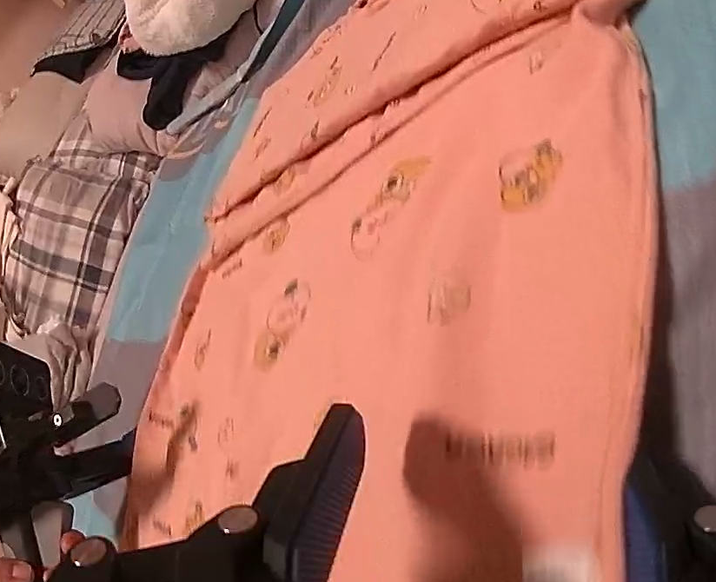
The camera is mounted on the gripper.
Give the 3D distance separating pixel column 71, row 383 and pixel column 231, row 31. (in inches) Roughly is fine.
23 in.
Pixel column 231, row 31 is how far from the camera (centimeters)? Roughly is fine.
68 cm.
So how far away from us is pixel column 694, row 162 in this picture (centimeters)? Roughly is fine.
10 cm.
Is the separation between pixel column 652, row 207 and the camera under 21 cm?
Yes.
